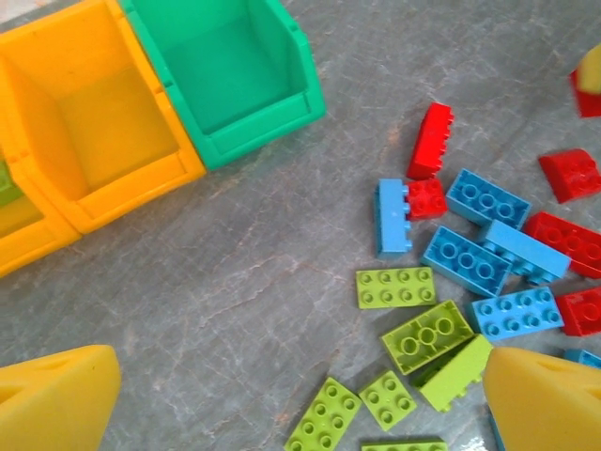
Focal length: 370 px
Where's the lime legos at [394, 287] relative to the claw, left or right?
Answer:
right
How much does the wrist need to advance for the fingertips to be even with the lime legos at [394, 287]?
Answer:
~18.8 cm
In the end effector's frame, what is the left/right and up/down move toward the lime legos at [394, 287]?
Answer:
right 7.9 cm and down 10.8 cm
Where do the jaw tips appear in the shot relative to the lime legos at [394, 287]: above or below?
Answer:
below
